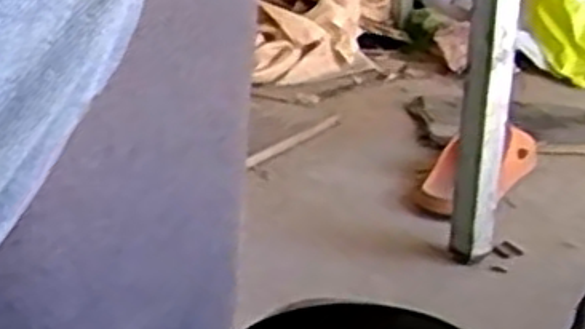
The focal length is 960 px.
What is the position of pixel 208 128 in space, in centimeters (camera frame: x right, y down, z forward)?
(-4.9, -2.1, 55.8)

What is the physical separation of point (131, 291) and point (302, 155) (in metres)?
0.611

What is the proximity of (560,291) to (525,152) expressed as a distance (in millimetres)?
250

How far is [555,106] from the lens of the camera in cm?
131.5

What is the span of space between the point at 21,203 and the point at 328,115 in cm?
90.4

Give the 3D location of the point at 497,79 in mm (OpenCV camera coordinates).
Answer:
(172, -72, 804)

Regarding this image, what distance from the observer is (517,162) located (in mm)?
1035

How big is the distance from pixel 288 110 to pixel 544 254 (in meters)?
0.452

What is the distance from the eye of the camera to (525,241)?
92.4 cm

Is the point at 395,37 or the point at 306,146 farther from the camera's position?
the point at 395,37

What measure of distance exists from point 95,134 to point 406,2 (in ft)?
4.098

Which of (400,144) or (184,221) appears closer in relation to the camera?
(184,221)

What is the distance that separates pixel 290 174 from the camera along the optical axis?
3.549 ft

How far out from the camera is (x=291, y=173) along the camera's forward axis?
3.576ft

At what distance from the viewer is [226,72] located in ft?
1.843

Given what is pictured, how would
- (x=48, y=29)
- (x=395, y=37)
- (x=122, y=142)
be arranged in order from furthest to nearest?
(x=395, y=37) > (x=122, y=142) > (x=48, y=29)

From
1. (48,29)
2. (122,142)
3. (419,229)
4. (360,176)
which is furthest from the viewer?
(360,176)

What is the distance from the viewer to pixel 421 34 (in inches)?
62.83

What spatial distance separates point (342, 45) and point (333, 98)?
4.96 inches

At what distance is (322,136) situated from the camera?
3.872 ft

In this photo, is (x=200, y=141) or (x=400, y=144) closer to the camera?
(x=200, y=141)

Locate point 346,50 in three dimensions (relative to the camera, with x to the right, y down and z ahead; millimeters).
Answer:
(78, -166, 1394)

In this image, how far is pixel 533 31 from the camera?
1472 mm
